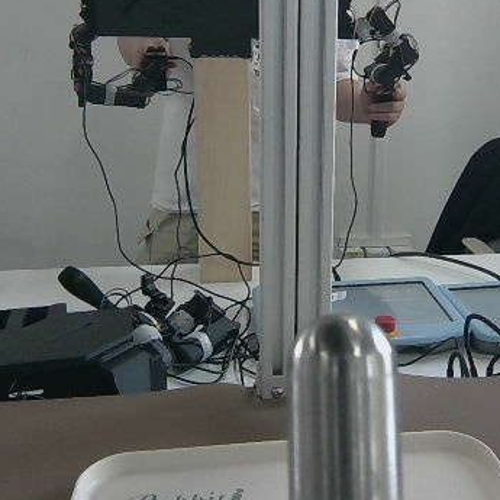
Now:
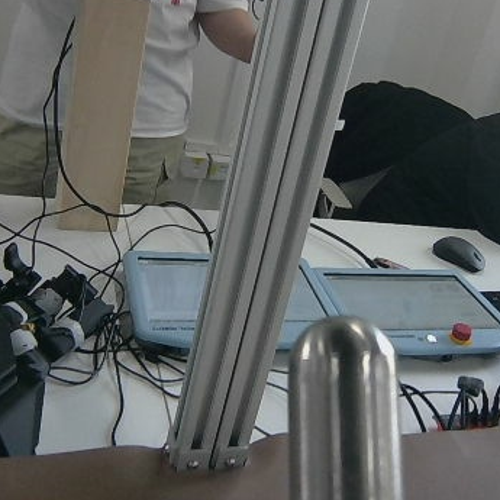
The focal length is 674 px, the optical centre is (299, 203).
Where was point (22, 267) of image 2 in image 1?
[156, 291]
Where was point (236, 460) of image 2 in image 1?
hidden
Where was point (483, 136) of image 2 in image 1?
out of view
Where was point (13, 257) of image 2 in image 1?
[148, 283]
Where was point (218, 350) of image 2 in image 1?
[278, 266]
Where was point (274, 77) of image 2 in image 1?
[272, 0]
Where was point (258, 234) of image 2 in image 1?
[289, 144]
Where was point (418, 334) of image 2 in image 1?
out of view
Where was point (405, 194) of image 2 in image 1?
out of view
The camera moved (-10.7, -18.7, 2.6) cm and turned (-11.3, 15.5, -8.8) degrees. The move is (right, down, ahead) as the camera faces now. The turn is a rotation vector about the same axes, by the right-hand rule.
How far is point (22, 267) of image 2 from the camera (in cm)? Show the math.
Same point in image 1: (156, 291)
Lens distortion: small
Corrected for the turn = (156, 291) rotated by (11.3, -15.5, 8.8) degrees = (-53, 119)
Parallax in y = 119 - 267 = -148 px
Pixels from centre = 119 - 203 = -84 px
Depth = (focal length · move down - pixels from centre · move ahead) / parallax = (674 · (-18.7) - (-84) · 2.6) / (-148) = (-12603.8 - (-218.4)) / (-148) = -12385.4 / (-148) = 83.7 cm
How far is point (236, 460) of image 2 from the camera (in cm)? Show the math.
Same point in image 1: hidden, so can't triangulate
Estimated depth ≈ 57.9 cm
